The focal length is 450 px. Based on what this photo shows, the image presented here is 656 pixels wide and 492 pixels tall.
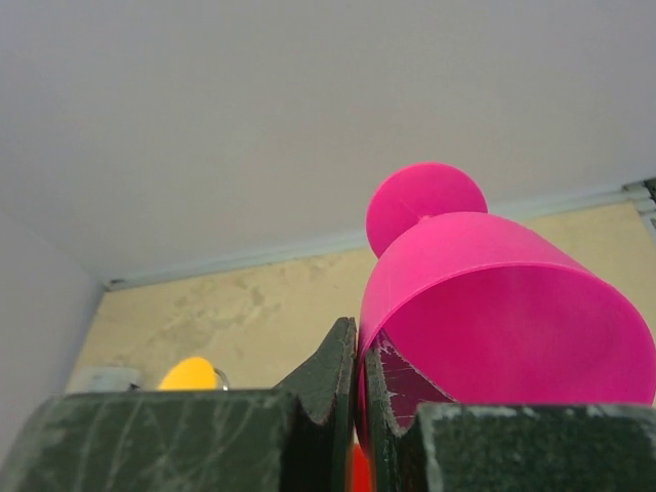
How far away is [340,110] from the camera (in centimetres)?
67.0

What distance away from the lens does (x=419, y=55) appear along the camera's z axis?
593 millimetres

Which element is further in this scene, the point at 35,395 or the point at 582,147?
the point at 35,395

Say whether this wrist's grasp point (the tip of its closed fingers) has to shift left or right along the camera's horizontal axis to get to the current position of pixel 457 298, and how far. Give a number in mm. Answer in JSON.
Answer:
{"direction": "right", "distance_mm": 41}

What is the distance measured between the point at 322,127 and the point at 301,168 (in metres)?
0.092

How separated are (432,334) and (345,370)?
83 millimetres

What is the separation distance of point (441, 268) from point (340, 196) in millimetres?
700

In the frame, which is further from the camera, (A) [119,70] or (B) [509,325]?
(A) [119,70]

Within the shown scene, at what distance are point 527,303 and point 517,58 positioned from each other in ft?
1.763

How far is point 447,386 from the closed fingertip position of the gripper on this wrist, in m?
0.046

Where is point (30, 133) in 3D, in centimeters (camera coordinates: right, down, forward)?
(-47.0, -17.8, 74.6)

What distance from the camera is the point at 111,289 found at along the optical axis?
106.4 centimetres

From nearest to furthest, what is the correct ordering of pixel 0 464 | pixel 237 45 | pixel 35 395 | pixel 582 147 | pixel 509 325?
pixel 509 325, pixel 237 45, pixel 582 147, pixel 0 464, pixel 35 395

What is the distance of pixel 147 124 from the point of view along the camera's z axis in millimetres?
714

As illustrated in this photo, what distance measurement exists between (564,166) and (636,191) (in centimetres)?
15.3

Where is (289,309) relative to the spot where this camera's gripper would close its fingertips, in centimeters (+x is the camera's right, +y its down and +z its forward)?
(-8.1, 9.0, 69.6)

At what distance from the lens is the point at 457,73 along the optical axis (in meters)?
0.608

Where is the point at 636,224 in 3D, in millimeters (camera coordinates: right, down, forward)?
(520, -36, 703)

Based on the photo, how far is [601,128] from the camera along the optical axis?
66.1cm

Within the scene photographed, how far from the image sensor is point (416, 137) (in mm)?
698

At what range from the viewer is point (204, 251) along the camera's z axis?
959 millimetres

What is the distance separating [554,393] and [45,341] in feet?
3.344

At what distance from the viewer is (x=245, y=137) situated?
722 mm

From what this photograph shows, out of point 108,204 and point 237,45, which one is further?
point 108,204

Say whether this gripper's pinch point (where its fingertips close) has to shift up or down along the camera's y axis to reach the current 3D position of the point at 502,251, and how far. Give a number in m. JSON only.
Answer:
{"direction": "up", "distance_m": 0.027}

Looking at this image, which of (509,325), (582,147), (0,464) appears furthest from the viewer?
(0,464)

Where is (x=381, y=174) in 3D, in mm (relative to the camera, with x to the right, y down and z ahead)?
(94, -122, 762)
